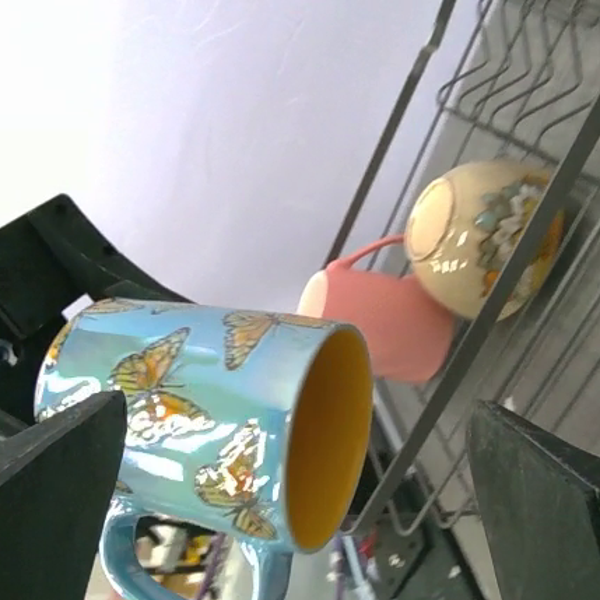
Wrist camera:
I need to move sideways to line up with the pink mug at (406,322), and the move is 7.9 centimetres right.
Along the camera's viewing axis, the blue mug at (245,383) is 19.9 centimetres out.
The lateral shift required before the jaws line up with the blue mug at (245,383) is 1.6 centimetres left.
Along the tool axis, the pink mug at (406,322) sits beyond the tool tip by 21.5 centimetres.
